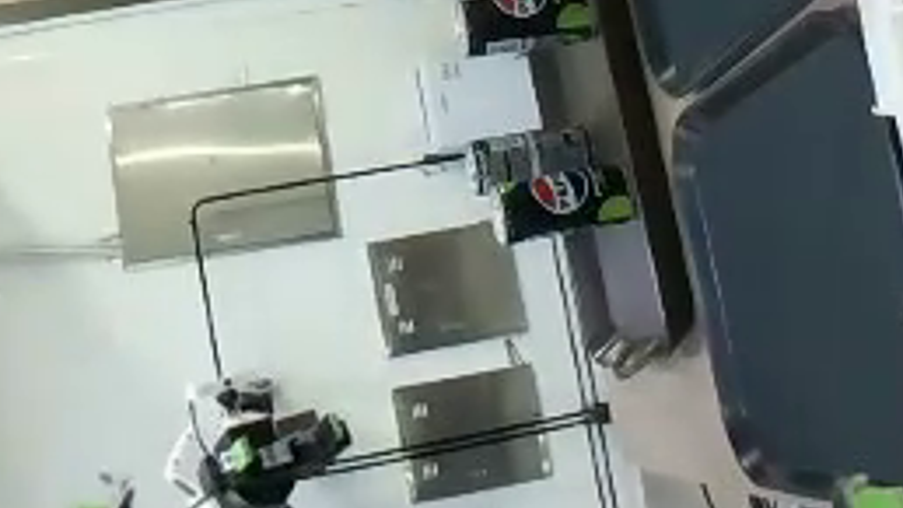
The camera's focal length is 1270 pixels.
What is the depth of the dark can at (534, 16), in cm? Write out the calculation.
Real size ≈ 11.1 cm
Edge pixels: (463, 30), (590, 6)
Apparent size = √((590 - 463)² + (30 - 6)²) = 129 px
Depth = focal length × real size / apparent size = 1270 × 11.1 / 129 = 109.3 cm
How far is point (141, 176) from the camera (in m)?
3.650
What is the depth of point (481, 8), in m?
1.074
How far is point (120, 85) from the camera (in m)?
3.689
